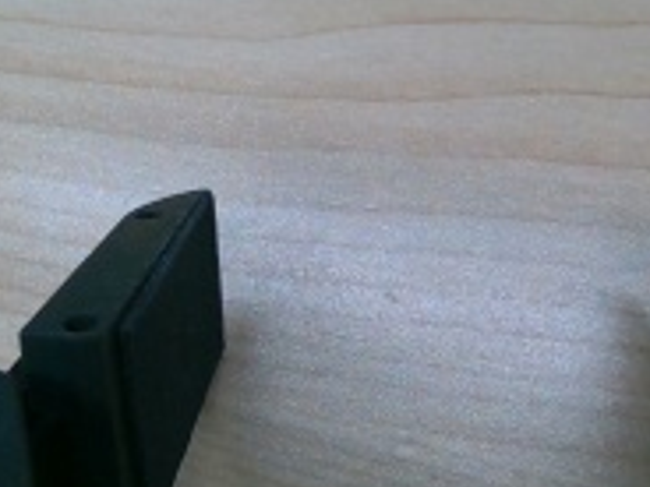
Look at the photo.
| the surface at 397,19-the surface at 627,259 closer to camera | surface at 627,259 |
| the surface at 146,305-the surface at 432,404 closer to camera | surface at 146,305 |
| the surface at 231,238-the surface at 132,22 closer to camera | surface at 231,238 |
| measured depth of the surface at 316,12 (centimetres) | 13.6 |
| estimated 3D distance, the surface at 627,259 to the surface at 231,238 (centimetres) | 5.9 |
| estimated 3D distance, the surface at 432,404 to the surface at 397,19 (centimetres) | 6.9 |
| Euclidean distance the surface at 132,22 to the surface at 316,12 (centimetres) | 3.2 |
